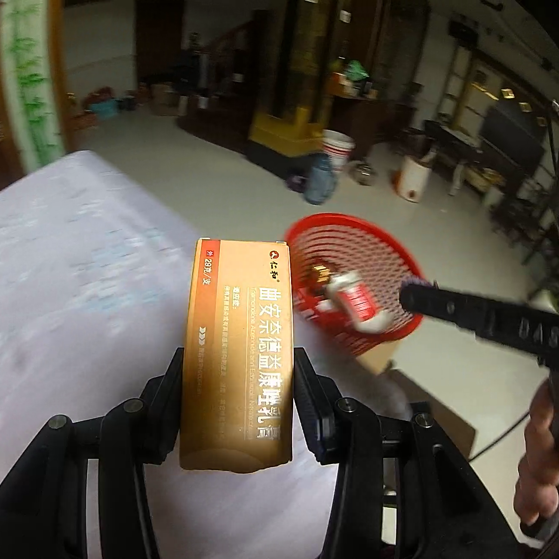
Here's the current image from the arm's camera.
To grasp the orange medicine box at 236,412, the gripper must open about 4.5cm.
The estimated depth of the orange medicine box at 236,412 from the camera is 9.4cm.
